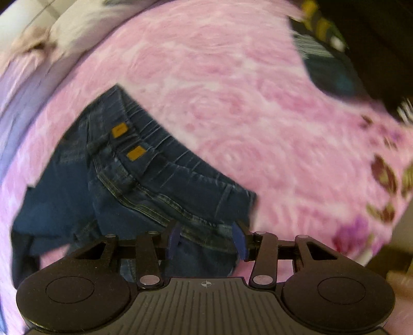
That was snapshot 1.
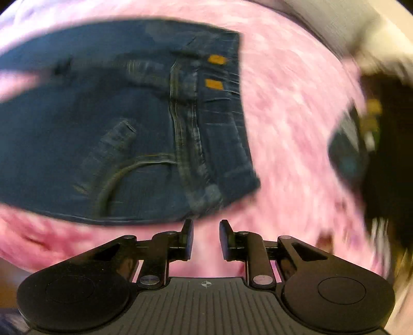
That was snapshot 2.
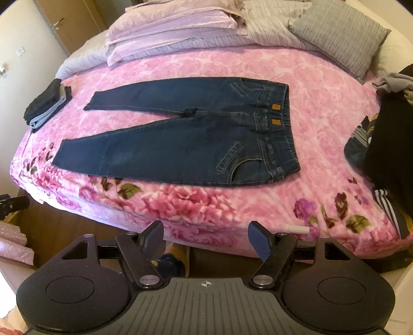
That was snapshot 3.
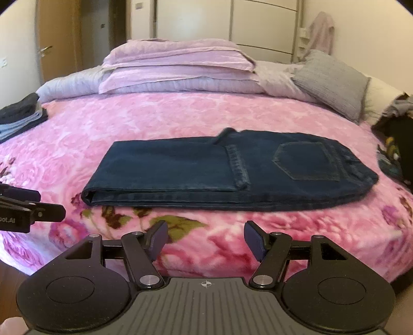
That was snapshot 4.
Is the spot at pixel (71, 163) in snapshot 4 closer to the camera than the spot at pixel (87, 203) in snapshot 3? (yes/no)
yes
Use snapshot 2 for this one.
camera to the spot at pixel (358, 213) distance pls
about 230 mm
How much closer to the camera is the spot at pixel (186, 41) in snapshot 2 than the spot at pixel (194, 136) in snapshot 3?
270 mm
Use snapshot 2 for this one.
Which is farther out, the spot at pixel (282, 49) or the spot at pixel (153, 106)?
the spot at pixel (282, 49)
